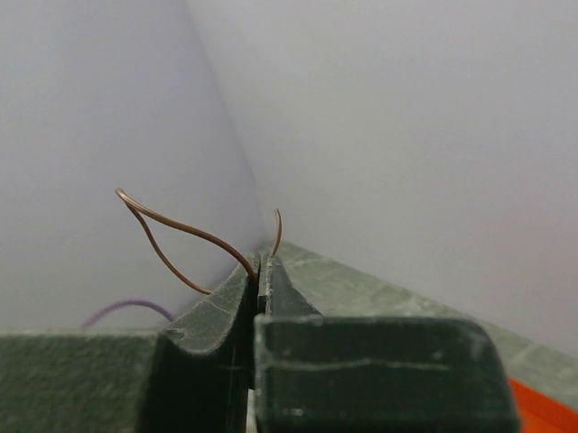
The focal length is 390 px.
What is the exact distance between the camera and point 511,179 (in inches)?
20.68

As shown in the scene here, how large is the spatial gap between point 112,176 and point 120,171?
0.018 metres

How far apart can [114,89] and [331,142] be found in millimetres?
416

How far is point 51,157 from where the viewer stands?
0.665 m

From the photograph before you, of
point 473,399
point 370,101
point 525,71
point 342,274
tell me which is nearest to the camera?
point 473,399

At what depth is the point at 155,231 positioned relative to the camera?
0.835m

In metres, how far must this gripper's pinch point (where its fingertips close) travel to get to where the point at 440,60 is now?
0.468

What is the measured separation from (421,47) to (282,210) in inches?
21.13

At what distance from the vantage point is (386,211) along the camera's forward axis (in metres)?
0.720

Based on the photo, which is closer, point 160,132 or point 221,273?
point 160,132

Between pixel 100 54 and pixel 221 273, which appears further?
pixel 221 273

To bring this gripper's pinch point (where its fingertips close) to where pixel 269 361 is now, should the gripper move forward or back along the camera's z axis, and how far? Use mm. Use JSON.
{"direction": "back", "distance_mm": 117}

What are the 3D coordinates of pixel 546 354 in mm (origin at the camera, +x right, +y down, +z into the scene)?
(398, 213, 611)

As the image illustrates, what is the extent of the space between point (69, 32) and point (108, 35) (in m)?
0.066

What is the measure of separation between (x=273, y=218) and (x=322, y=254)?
6.73 inches

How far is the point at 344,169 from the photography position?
29.14 inches

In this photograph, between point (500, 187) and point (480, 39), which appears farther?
point (500, 187)

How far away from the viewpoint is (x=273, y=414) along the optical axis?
0.029 metres

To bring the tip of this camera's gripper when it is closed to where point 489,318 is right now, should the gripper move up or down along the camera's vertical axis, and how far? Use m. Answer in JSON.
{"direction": "down", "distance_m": 0.158}

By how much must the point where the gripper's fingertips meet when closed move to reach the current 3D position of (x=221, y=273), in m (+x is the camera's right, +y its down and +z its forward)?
(-0.161, 0.127, 0.839)

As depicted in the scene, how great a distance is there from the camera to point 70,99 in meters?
0.666

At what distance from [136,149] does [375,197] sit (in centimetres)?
47.2

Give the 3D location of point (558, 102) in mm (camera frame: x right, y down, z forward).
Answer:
(301, -127, 441)

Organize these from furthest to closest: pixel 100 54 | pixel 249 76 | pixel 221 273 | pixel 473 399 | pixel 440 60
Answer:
pixel 221 273, pixel 249 76, pixel 100 54, pixel 440 60, pixel 473 399

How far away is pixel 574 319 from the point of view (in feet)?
1.865

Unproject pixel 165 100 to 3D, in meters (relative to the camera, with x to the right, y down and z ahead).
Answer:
(-0.252, -0.236, 0.790)

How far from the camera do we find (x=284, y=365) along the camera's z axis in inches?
1.23
